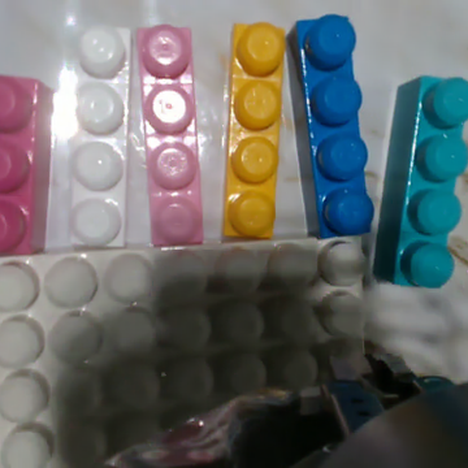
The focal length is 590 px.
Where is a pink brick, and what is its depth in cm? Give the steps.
Location: (164, 40)
Edge pixels: (146, 136), (196, 133)
Size in the image = √((196 − 146)² + (136 − 133)²) = 50 px
Physical size ≈ 2.9 cm
Distance = focal length × physical size ÷ size in the image = 590 × 2.9 ÷ 50 = 34.2 cm
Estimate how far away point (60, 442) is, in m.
0.347
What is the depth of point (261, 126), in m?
0.342
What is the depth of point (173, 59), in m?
0.326
